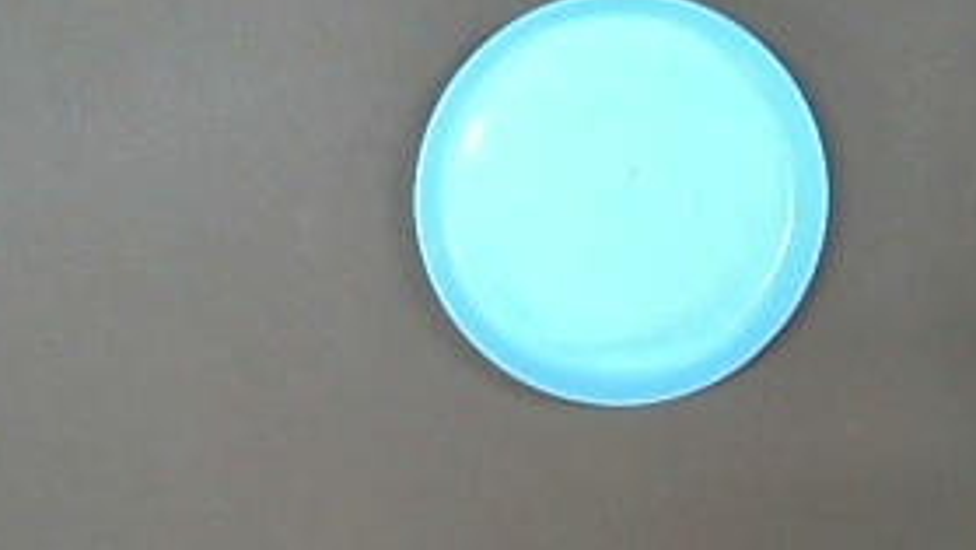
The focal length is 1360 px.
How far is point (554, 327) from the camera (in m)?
0.631
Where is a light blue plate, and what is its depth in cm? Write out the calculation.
Position in the image: (624, 173)
Edges: (475, 343), (767, 51)
Apparent span = √((767 − 475)² + (343 − 51)²) = 413 px
True span ≈ 18.5 cm
Distance from the camera = focal length × true span / apparent span = 1360 × 18.5 / 413 = 60.9 cm
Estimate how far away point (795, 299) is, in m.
0.616
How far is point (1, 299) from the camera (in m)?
0.649
